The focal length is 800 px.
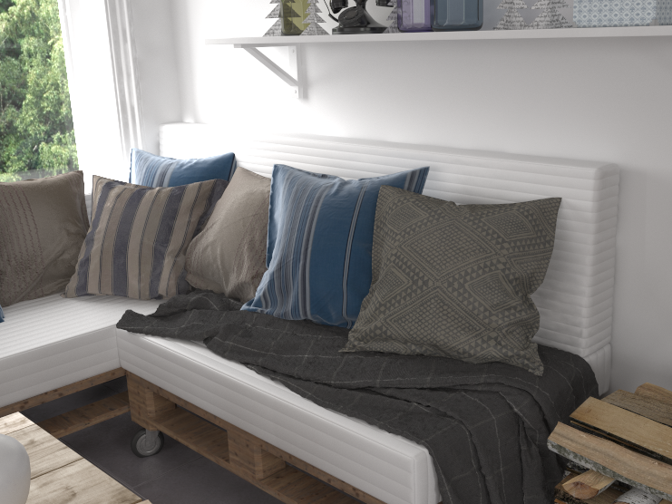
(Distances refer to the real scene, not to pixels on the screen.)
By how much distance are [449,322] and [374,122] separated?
93 centimetres

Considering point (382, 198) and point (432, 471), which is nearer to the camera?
point (432, 471)

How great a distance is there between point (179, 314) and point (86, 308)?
37 centimetres

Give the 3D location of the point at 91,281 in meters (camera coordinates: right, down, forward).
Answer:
(-0.80, 0.10, 2.69)

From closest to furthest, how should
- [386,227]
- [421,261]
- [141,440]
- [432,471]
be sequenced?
[432,471], [421,261], [386,227], [141,440]

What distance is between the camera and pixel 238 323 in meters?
2.31

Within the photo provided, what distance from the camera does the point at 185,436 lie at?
7.63 feet

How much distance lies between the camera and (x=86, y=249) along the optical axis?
273 cm

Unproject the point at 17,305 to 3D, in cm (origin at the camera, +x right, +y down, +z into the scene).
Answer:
(-103, 18, 268)

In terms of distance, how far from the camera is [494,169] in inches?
84.7

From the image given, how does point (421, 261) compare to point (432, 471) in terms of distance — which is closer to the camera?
point (432, 471)

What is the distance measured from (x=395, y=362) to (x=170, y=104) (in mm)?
1887

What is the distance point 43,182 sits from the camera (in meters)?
2.87

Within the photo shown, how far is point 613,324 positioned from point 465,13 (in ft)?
25.6

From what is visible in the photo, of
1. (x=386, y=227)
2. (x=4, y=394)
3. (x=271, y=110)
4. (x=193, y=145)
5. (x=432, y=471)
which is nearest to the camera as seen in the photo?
(x=432, y=471)

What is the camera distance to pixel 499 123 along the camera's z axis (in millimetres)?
2255

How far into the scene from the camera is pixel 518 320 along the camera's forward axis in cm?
188

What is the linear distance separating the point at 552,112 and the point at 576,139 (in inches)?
3.9

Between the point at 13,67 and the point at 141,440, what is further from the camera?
the point at 13,67

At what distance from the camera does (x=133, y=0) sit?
3.20m

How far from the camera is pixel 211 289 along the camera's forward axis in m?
2.59

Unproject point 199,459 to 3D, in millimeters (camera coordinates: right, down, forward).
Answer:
(-421, 640, 2509)

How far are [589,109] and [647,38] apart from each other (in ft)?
0.75
